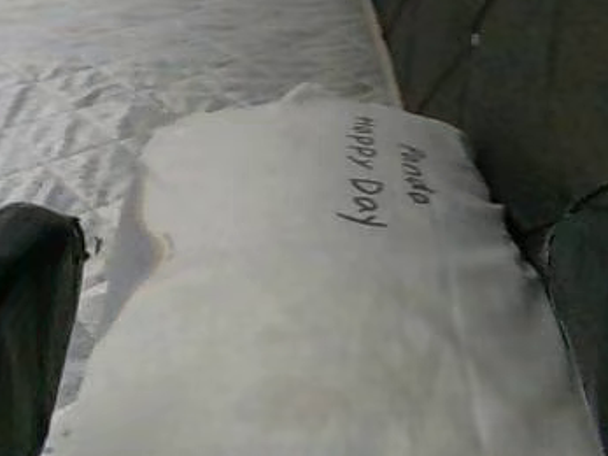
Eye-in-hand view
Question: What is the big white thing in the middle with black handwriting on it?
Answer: It looks like a white pillow.

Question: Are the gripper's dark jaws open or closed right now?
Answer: Wide open

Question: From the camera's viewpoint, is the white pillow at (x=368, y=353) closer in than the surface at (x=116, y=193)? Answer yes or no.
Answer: Yes.

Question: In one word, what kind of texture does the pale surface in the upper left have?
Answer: Quilted

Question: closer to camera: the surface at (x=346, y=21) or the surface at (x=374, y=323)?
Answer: The surface at (x=374, y=323), it seems.

